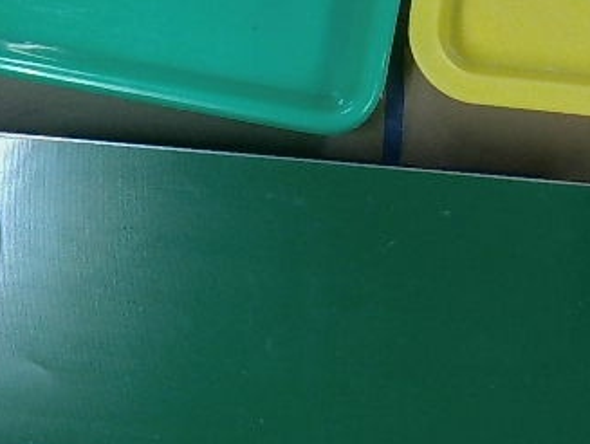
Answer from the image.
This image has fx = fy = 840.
### What's the distance to the spot at (313,397) from the camera position?
390 mm

### What is the depth value of the spot at (31,121)?
458 mm

### Depth reading at the spot at (531,51)?
444 mm

### Compute the norm of the vector from the spot at (531,51) to the spot at (562,249).
118 mm

### Straight-line distance, the spot at (31,121) to the spot at (569,430)?
318 mm

### Check: the spot at (471,42) nearer than 300 mm to camera?
No

